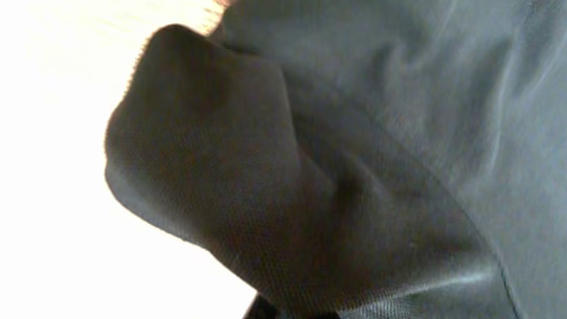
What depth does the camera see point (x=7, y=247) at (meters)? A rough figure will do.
Roughly 0.26 meters.
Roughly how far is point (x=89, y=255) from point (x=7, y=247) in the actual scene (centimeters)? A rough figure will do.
Roughly 6 centimeters.
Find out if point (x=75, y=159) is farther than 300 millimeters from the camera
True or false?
False.
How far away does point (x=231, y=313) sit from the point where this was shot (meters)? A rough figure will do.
Roughly 0.29 meters.
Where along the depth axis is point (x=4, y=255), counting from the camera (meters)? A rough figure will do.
Roughly 0.26 meters.
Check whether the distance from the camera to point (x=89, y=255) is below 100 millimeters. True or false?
False.
